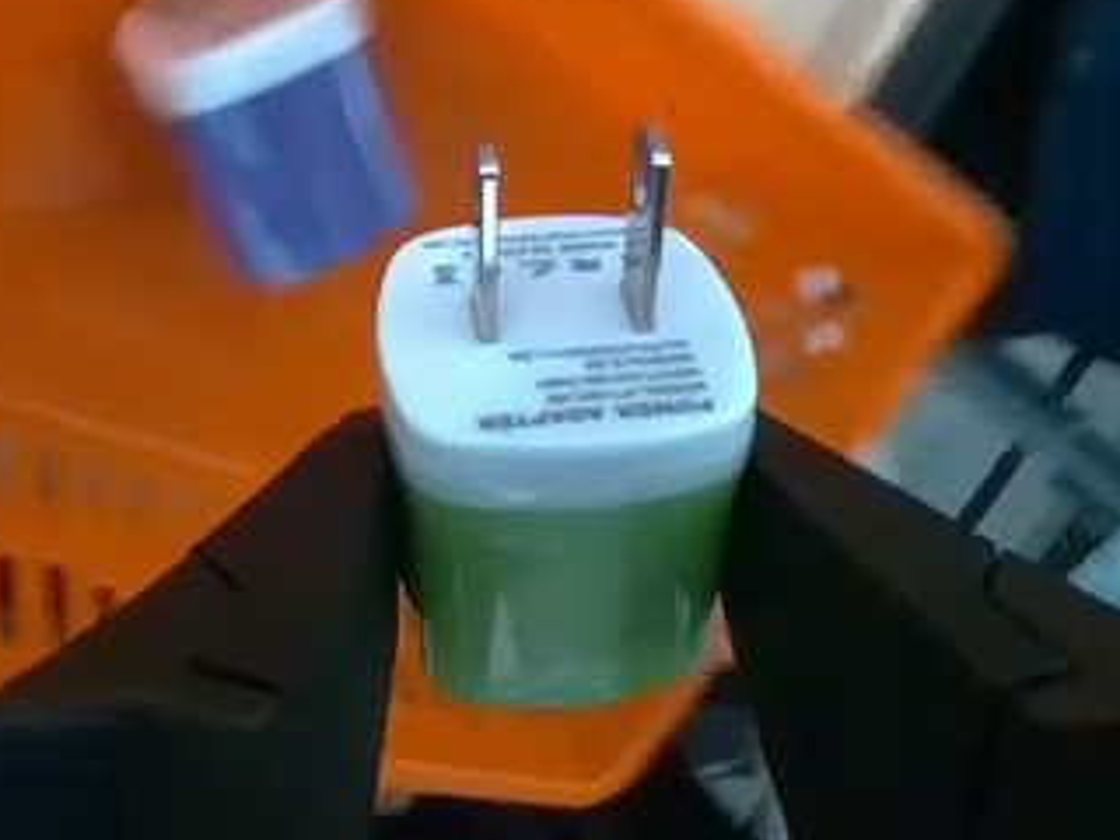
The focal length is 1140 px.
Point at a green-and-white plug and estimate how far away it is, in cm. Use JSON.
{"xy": [565, 463], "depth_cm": 8.1}
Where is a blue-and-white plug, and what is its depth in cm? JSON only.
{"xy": [267, 120], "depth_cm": 13.3}
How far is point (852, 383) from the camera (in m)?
0.164
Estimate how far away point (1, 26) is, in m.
0.145
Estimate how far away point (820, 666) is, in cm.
8.0
